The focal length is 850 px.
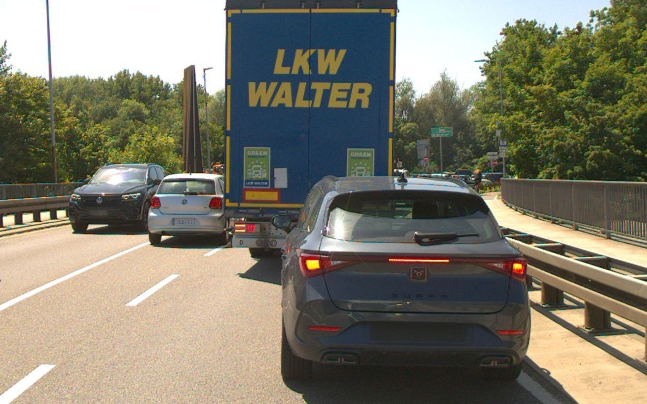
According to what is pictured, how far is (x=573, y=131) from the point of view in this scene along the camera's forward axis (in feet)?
145

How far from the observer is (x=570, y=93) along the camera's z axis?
50078 mm

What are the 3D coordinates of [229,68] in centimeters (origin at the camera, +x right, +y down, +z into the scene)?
(-142, -192, 1272)

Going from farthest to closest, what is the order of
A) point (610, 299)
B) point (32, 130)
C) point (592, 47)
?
point (592, 47)
point (32, 130)
point (610, 299)

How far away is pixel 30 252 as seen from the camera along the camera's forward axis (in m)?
15.8

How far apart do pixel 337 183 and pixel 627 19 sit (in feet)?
210

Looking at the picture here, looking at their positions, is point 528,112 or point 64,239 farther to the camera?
point 528,112

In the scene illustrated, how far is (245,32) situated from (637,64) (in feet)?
143

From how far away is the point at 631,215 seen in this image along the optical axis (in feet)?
48.0

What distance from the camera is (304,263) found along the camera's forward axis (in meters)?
5.74

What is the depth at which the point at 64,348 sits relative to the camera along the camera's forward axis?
23.8 feet

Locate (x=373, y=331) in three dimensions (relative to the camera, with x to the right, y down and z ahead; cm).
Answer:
(31, 77, 536)

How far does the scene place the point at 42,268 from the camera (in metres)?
13.1

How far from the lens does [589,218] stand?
17.2 meters

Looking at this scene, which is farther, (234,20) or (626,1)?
(626,1)

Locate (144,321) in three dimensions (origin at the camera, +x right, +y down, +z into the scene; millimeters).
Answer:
(-1822, 1156, 8611)

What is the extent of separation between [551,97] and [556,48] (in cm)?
1179

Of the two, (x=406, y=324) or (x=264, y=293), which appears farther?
(x=264, y=293)

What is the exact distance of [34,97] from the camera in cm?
3516

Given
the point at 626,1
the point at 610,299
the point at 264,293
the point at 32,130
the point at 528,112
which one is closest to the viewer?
the point at 610,299

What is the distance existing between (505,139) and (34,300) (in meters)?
49.9

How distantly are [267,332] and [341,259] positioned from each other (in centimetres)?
289

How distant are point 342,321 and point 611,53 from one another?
51.0 meters
